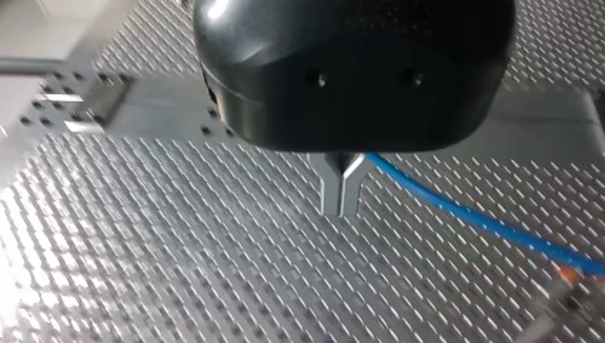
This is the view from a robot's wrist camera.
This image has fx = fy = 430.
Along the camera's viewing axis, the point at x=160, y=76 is 591 millimeters out.
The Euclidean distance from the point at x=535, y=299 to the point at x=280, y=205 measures 248 millimeters.
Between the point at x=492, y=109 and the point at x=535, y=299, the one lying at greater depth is the point at x=492, y=109.
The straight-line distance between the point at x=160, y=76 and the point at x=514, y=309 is 504 millimeters.
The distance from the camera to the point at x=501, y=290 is 378 millimeters.
